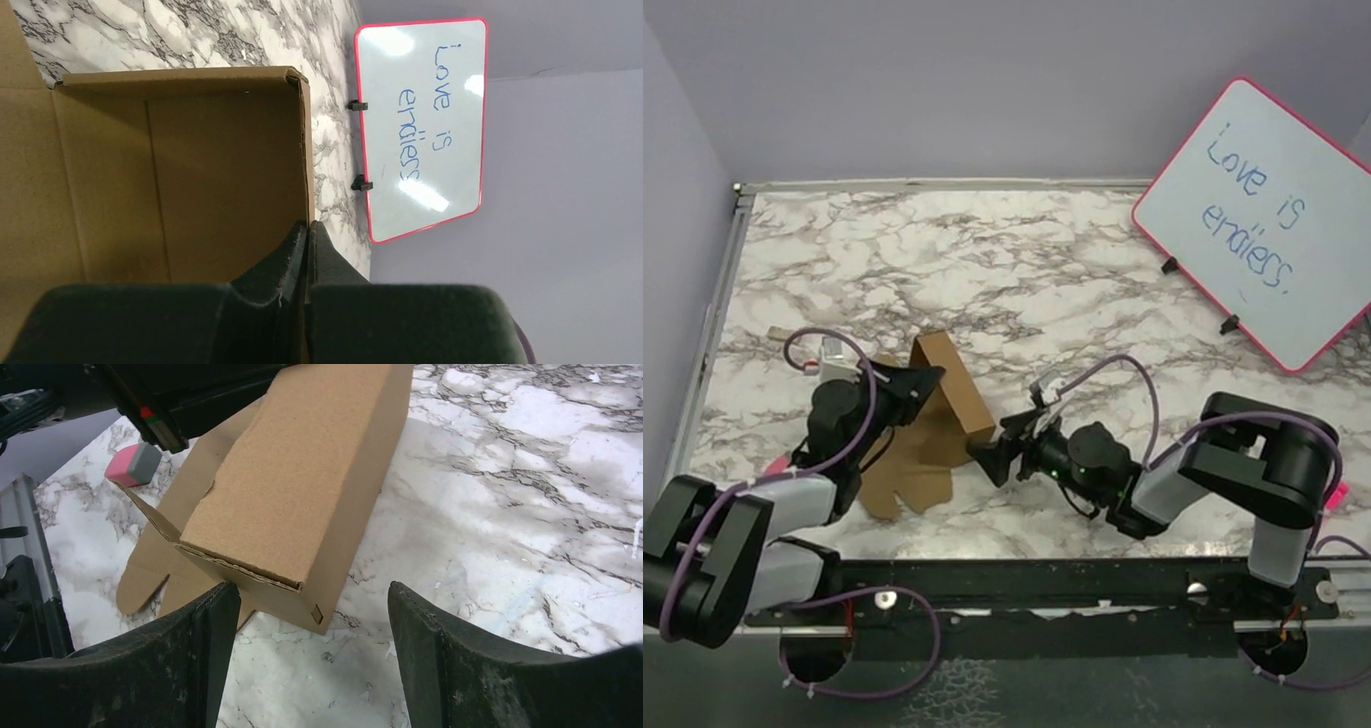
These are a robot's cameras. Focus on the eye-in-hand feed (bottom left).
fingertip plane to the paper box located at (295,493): 0.013 metres.
